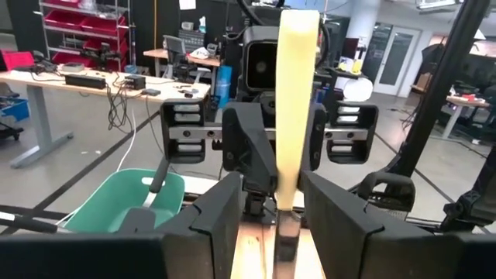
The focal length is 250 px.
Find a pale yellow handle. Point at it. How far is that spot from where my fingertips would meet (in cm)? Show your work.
Where the fingertips would meet: at (273, 185), depth ≈ 11.0 cm
Pale yellow handle: at (298, 28), depth ≈ 11.6 cm
Forward = object depth - fingertip depth = 11.6 - 11.0 = 0.6 cm
Right of the fingertips ≈ 1.3 cm
Down from the fingertips ≈ -7.2 cm
Distance = √(forward² + right² + down²) = √(0.6² + 1.3² + (-7.2)²) = 7.3 cm
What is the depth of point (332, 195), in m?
0.079
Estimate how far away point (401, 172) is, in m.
0.624
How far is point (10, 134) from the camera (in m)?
2.434
